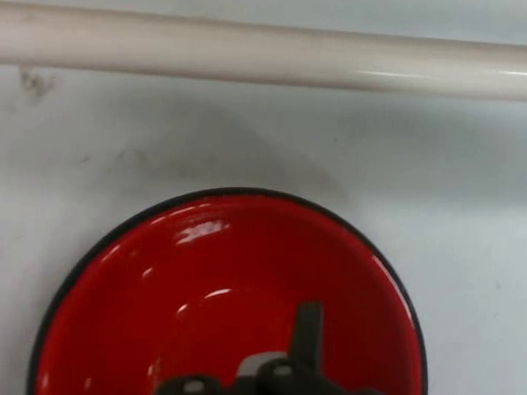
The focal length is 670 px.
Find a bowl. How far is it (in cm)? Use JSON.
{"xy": [200, 310], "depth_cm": 32.0}
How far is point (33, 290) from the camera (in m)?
0.32
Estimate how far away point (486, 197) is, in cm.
36.3
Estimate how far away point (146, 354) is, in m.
0.31
